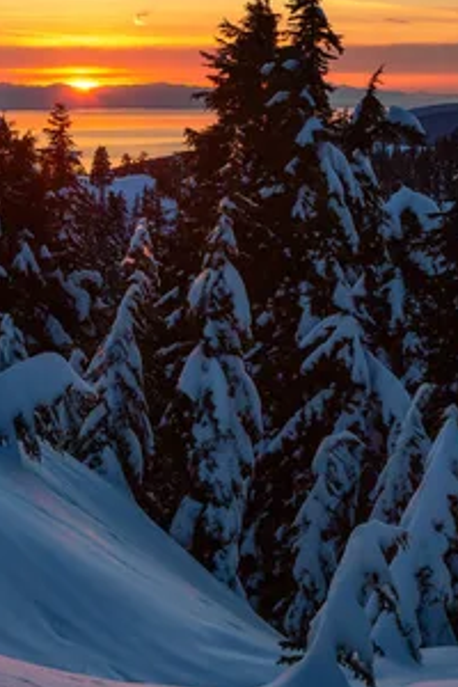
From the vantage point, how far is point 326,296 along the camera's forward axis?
71.4ft

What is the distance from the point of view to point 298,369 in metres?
21.6

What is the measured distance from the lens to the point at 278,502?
78.2ft

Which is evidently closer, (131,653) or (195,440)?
(131,653)

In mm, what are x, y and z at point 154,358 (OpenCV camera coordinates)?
(-1699, 327, 24219)

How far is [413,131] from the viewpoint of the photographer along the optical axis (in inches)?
912

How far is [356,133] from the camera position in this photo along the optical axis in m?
24.2

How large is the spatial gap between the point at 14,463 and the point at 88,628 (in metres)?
3.58

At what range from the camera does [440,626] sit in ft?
58.6

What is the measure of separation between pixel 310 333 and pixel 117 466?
15.0 ft

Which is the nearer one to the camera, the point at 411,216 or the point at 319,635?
the point at 319,635

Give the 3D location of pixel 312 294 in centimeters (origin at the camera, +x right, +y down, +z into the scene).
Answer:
(173, -103, 2190)

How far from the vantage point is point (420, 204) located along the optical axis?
2404 cm

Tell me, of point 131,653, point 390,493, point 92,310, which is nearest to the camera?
point 131,653

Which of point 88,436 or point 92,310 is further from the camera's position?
point 92,310

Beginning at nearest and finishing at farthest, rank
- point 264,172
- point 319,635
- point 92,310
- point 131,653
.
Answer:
point 319,635 → point 131,653 → point 264,172 → point 92,310

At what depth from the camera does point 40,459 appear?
14437mm

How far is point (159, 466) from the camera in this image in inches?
935

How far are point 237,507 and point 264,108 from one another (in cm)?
861

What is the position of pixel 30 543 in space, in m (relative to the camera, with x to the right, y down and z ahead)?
(-2.00, 2.01, 10.85)

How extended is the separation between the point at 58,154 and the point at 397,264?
17.0 m

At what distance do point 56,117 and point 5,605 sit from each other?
31566 mm

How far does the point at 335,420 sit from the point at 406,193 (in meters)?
6.01
